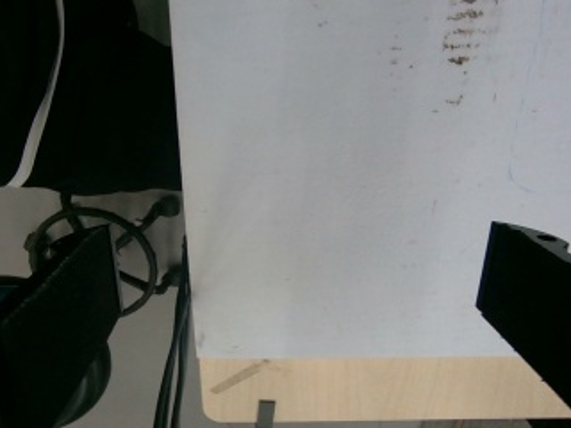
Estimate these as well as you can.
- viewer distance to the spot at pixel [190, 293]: 0.399 metres
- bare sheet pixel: [343, 179]
